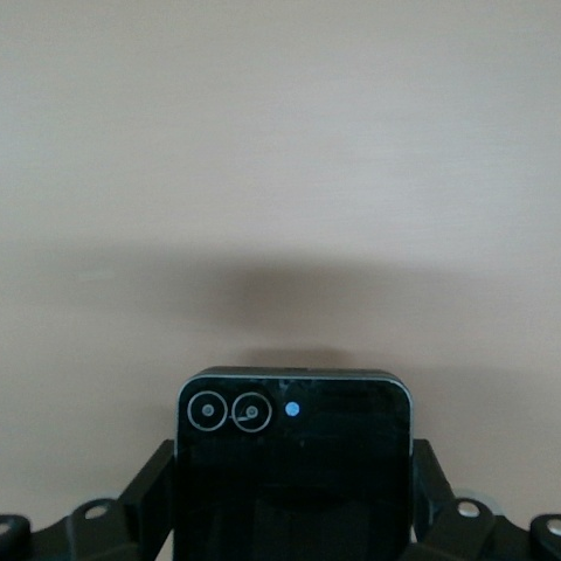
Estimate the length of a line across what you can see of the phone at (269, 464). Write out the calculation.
True span ≈ 6.8 cm
Edge pixels: (176, 463), (410, 467)
Span in the image = √((410 - 176)² + (467 - 463)²) = 234 px
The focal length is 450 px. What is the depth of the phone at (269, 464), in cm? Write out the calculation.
Depth = focal length · true span / span in the image = 450 · 6.8 / 234 = 13.1 cm
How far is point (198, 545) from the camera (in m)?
0.129
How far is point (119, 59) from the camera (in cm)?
18.8
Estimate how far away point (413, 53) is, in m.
0.185
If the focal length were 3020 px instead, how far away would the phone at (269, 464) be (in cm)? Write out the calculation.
Depth = focal length · true span / span in the image = 3020 · 6.8 / 234 = 87.8 cm
